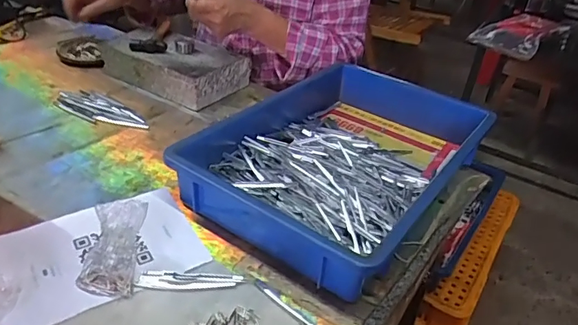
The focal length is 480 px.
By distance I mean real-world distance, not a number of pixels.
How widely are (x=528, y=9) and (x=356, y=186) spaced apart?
104.5 cm

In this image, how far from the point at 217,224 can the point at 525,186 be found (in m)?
1.200

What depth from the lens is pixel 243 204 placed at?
1.674 ft

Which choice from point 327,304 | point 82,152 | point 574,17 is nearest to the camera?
point 327,304

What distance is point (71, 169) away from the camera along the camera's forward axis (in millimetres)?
629

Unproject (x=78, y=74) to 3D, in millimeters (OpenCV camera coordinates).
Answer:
(-375, -157, 850)

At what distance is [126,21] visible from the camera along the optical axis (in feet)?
3.493

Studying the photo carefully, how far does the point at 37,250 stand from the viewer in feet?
1.646

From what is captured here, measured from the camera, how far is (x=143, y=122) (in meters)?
0.741

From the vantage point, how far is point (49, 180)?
610mm

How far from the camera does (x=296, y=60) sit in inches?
33.40

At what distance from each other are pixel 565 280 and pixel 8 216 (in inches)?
49.65

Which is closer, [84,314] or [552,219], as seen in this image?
[84,314]

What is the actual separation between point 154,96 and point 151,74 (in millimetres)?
40

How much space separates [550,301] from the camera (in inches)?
45.74

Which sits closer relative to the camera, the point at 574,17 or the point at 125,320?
the point at 125,320

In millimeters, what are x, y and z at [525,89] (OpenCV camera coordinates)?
(892, -277, 1798)

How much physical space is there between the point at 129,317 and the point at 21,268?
125 millimetres

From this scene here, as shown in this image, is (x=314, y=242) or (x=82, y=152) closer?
(x=314, y=242)

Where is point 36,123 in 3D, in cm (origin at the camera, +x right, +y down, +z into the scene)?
(-38.2, -5.9, 72.2)

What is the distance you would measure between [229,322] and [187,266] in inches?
3.26

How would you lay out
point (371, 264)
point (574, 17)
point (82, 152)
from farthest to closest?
point (574, 17)
point (82, 152)
point (371, 264)

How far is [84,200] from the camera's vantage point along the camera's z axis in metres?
0.585
